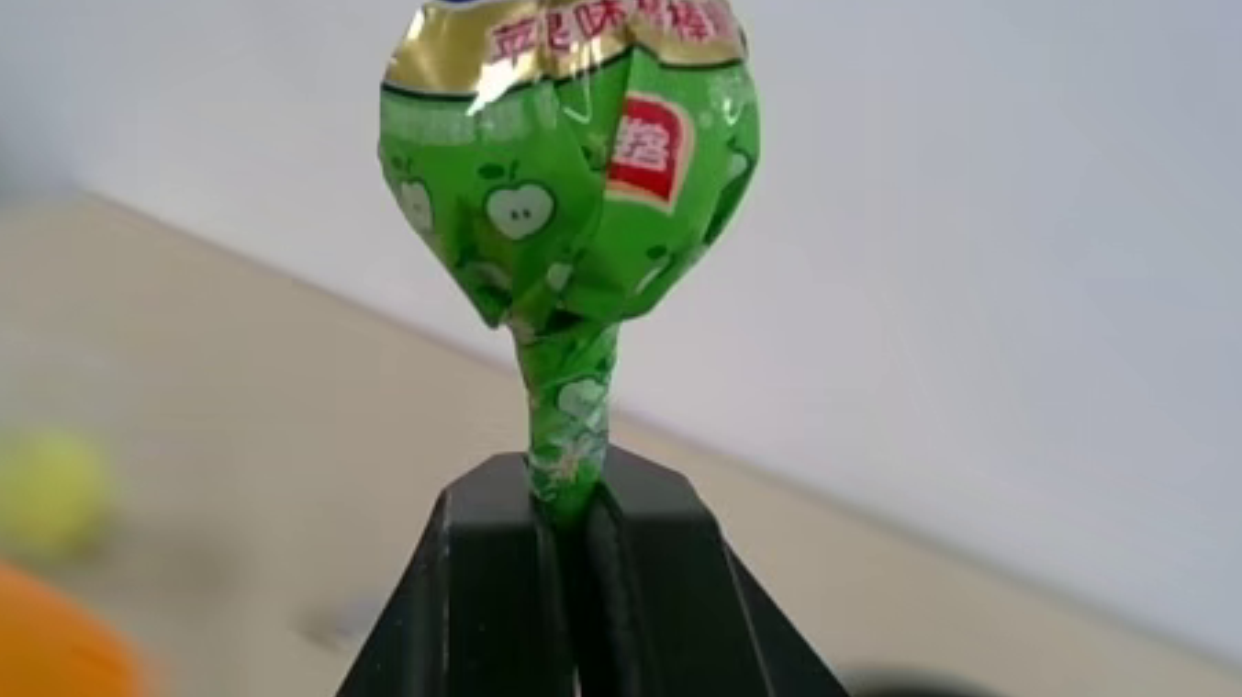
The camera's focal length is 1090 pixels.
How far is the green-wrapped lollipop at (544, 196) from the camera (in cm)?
8.2
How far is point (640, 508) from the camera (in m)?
0.081
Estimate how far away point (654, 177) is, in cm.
7.8
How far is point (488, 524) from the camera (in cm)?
7.9
